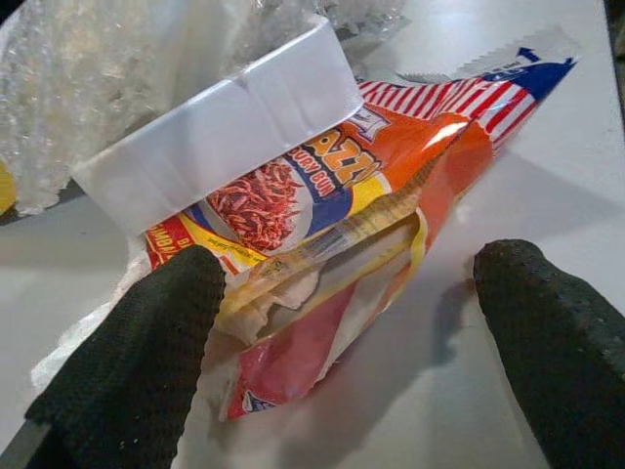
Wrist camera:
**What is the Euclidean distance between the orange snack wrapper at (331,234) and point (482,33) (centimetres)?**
14.3 cm or so.

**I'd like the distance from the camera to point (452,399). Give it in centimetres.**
That's 9.1 cm.

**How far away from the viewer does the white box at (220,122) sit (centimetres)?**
About 12.1 cm from the camera.

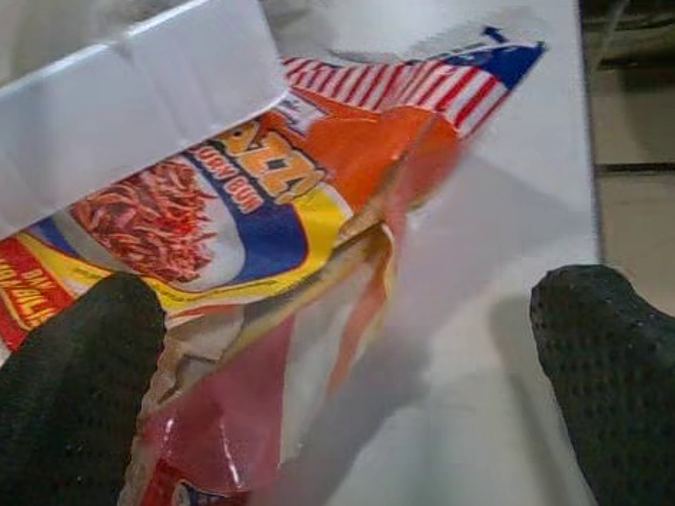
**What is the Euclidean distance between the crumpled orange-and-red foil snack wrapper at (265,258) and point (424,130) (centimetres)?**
4.1 cm or so.

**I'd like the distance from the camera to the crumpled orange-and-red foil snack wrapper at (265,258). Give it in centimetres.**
That's 11.7 cm.

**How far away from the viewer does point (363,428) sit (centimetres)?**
About 11.2 cm from the camera.

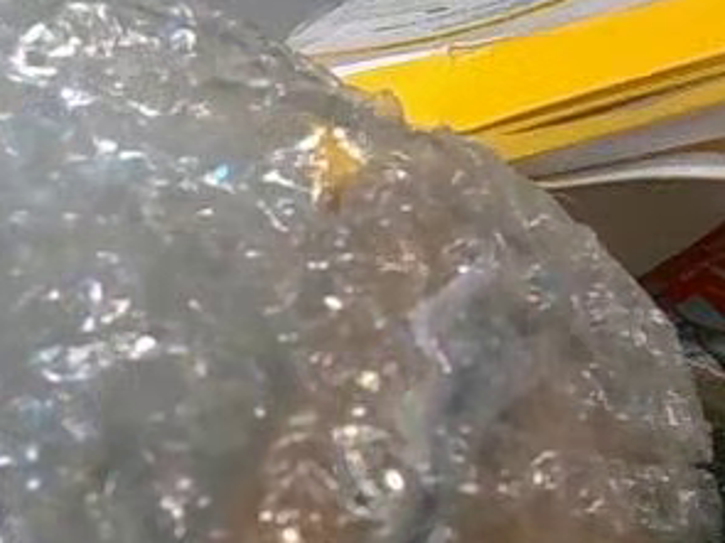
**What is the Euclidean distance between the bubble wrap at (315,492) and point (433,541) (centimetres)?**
0.8 cm or so.

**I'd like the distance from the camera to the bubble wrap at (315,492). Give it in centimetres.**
That's 5.8 cm.

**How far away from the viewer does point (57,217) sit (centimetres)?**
About 6.6 cm from the camera.

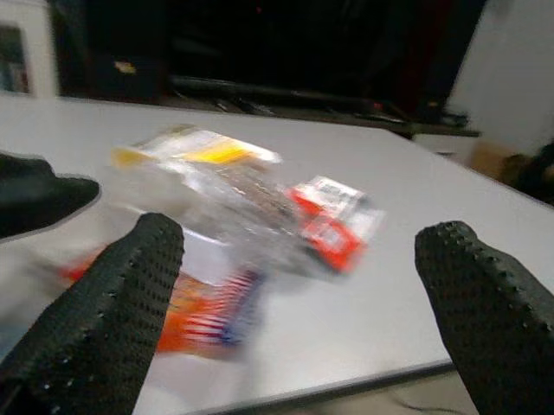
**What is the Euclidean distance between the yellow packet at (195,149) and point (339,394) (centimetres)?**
22.6 cm or so.

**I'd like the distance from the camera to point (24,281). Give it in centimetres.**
That's 23.0 cm.

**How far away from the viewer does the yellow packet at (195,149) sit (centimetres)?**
About 31.7 cm from the camera.

